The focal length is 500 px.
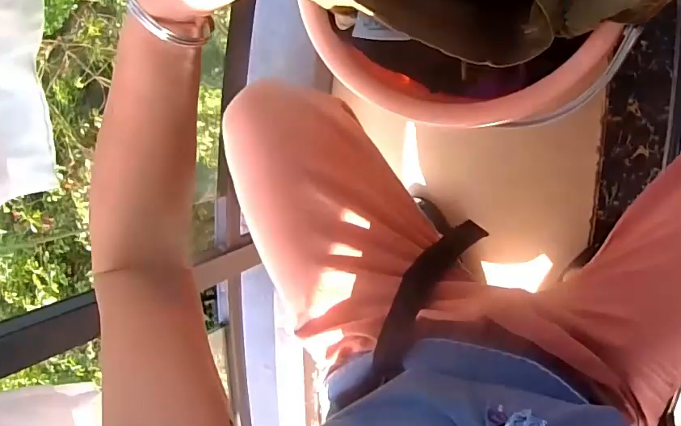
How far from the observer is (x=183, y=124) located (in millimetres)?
271

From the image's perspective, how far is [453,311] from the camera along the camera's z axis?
454 millimetres

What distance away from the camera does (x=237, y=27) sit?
63.5 centimetres

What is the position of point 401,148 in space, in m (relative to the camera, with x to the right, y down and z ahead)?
(0.095, -0.100, 0.766)

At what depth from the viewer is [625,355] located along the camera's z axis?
0.391 metres

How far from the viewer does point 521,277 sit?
2.327 feet

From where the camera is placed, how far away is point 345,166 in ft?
1.690

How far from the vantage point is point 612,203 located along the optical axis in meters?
0.622

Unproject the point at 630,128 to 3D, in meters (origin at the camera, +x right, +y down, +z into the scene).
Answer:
(0.392, -0.107, 0.590)

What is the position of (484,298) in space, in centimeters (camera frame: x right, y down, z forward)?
(13.0, 8.1, 44.7)

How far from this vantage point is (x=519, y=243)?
2.413ft

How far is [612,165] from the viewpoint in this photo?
0.612m
